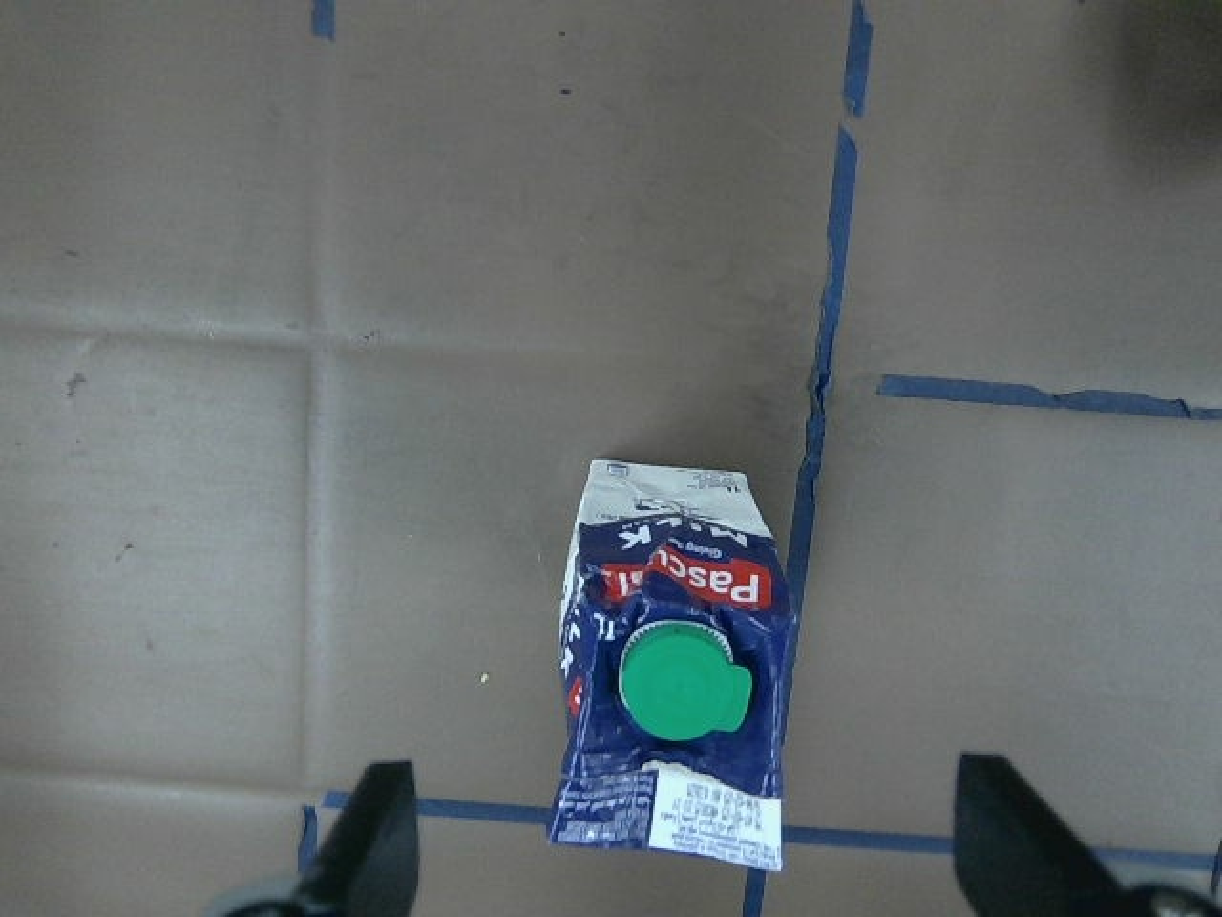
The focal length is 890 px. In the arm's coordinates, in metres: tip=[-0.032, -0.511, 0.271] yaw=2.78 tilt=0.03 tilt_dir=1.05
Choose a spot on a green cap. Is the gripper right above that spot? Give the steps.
Green cap: pixel (684, 688)
Where the gripper would land: (662, 634)
Error right in the image ~ 0.006 m
Error up in the image ~ -0.015 m
Image right, in the arm's axes = (cos(yaw), sin(yaw)) = (cos(2.78), sin(2.78)) = (-0.935, 0.354)
Image up, in the arm's axes = (-sin(yaw), cos(yaw)) = (-0.354, -0.935)
Move = error right * image right + error up * image up = 0.006 * (-0.935, 0.354) + (-0.015) * (-0.354, -0.935) = (0.000, 0.016) m
Goal = tip + move = (-0.032, -0.511) + (0.000, 0.016) = (-0.032, -0.495) m
Length of the move = sqrt(0.000**2 + 0.016**2) = 0.016 m
Lined up (within 0.02 m)? 0.016 < 0.02, so yes
